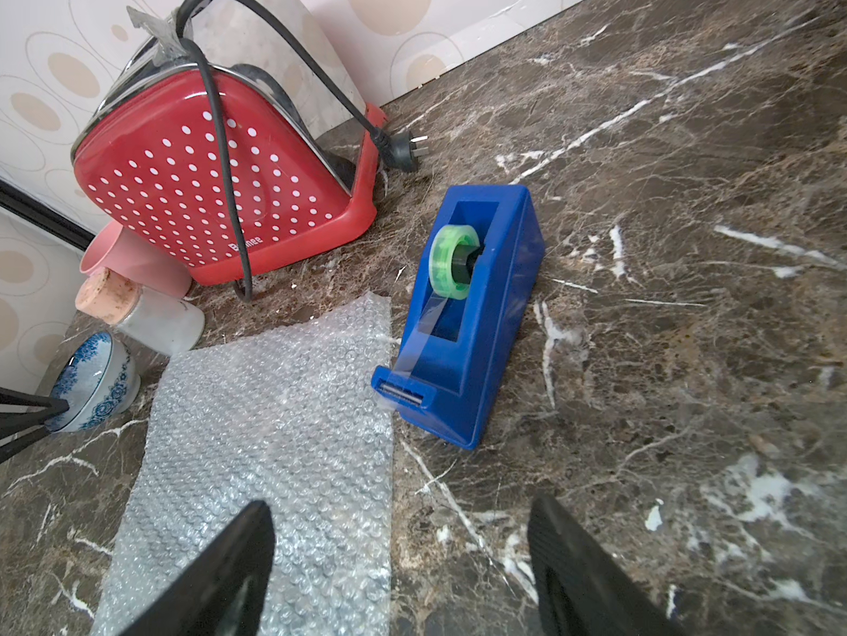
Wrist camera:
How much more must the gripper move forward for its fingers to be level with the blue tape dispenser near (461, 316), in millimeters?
137 mm
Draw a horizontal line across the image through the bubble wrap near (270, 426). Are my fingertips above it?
no
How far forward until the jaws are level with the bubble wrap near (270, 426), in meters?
0.187 m
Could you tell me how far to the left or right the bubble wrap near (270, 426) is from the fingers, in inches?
left: 4.7 in
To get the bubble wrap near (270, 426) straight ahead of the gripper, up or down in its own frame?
down
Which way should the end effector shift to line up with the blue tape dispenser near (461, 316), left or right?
right
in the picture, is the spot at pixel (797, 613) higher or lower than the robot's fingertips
lower
